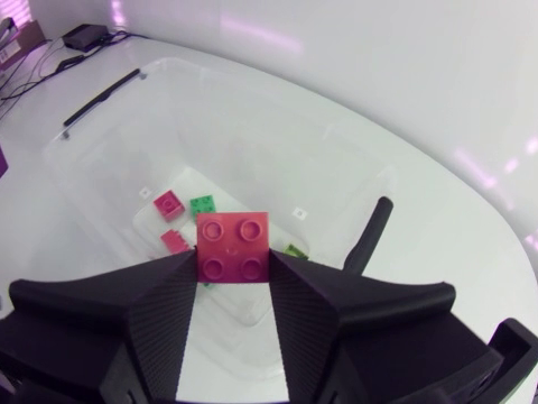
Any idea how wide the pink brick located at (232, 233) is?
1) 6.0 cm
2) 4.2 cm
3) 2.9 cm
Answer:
3)
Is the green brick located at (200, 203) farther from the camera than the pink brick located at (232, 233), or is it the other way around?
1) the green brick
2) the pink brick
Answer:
1)
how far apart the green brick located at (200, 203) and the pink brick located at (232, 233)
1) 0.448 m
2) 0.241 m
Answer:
2)
